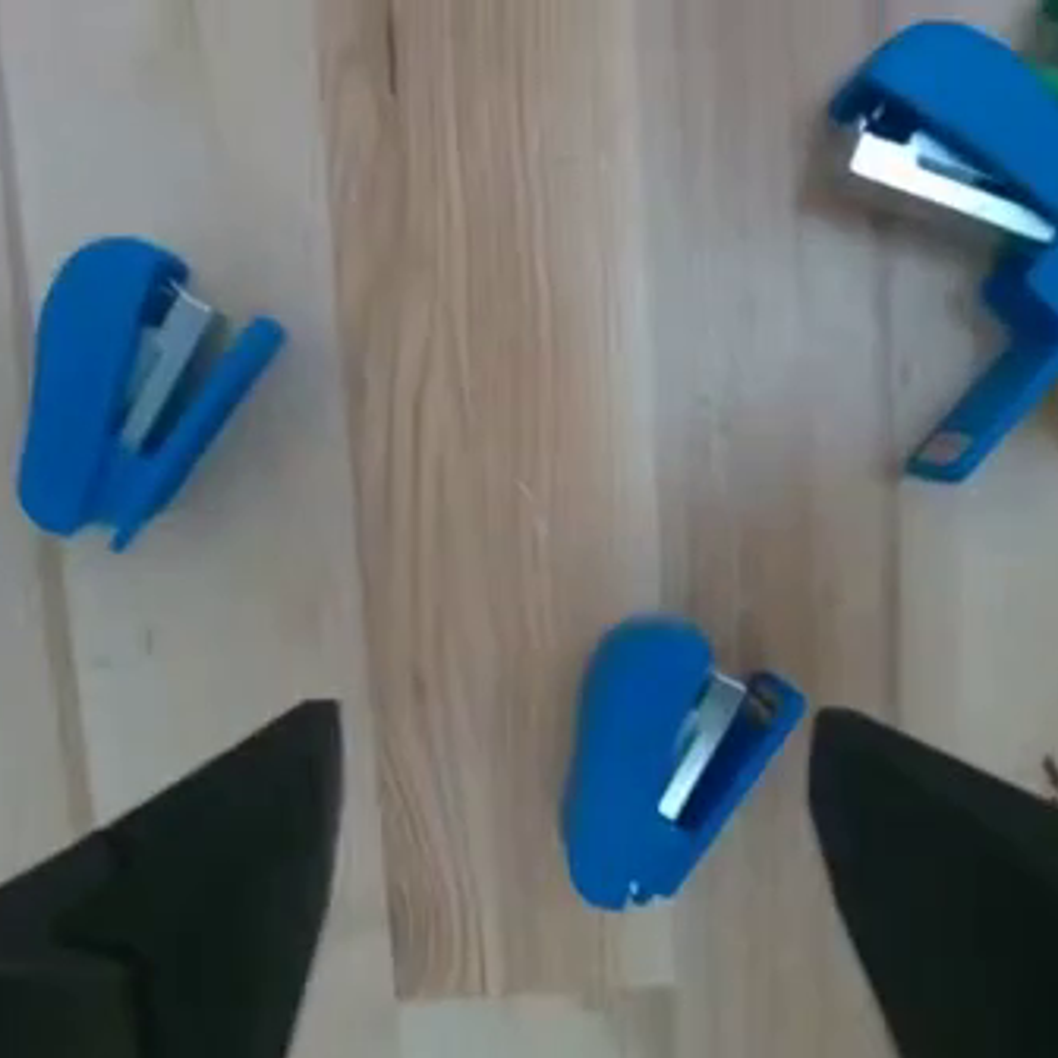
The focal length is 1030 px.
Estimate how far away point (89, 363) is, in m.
0.130
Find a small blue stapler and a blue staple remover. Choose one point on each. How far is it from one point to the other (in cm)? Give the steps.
Small blue stapler: at (665, 757), depth ≈ 14.2 cm
Blue staple remover: at (987, 193), depth ≈ 12.8 cm
Difference in the image plane ≈ 8.3 cm
Depth difference = 14.2 - 12.8 = 1.4 cm
Distance = sqrt(difference in the image plane^2 + depth difference^2) = sqrt(8.3^2 + 1.4^2) = 8.4 cm
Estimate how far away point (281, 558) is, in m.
0.149
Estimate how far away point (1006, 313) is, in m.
0.139
